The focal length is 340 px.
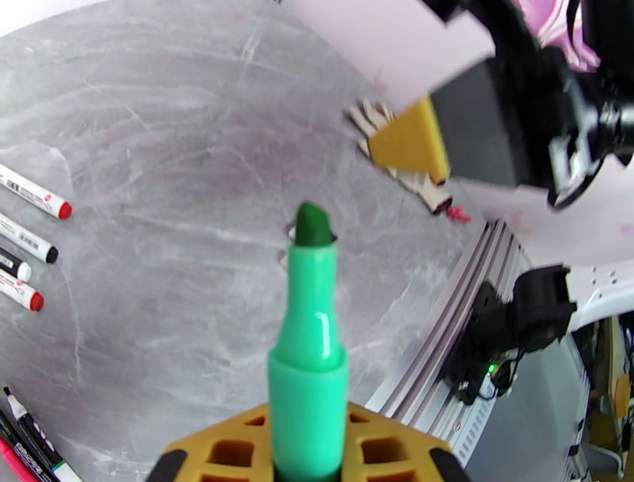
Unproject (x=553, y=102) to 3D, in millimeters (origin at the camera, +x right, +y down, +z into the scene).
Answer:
(102, -61, 97)

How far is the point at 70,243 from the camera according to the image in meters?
0.217

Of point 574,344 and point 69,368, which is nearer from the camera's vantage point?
point 69,368

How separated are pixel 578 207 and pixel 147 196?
0.712 meters

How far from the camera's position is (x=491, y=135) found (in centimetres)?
11.8

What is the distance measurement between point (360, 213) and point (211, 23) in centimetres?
40.1

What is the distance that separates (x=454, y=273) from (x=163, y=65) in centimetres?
48.0

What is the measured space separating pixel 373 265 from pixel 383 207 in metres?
0.090

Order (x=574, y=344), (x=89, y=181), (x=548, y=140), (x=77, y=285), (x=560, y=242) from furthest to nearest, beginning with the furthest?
(x=574, y=344)
(x=560, y=242)
(x=89, y=181)
(x=77, y=285)
(x=548, y=140)

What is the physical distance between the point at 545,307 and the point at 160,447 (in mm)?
379

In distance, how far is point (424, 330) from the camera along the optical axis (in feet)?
1.170

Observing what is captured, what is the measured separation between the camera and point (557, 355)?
51.2cm

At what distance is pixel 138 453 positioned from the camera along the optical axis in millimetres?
179

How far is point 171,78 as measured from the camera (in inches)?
13.39

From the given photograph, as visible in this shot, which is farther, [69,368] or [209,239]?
[209,239]

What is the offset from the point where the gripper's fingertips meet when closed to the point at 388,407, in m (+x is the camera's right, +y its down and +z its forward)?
(0.075, 0.106, 0.203)

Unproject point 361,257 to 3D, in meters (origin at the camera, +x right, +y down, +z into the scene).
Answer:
(0.056, 0.008, 0.358)

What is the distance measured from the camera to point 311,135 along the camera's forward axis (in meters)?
0.409

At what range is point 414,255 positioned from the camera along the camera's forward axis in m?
0.401

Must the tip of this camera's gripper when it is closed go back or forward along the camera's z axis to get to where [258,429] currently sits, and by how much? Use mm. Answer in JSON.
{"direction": "back", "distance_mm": 18}

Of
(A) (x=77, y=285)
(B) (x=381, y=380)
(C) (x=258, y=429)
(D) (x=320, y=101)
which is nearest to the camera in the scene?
(C) (x=258, y=429)

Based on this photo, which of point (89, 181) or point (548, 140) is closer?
point (548, 140)

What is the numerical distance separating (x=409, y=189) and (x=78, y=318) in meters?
0.433

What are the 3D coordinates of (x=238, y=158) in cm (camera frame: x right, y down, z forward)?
(-7.5, -9.5, 33.6)

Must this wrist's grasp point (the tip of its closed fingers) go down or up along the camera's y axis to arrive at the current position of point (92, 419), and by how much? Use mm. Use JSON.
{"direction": "down", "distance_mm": 74}

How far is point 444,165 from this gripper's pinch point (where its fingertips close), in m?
0.104

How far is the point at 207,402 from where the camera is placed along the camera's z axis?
0.223m
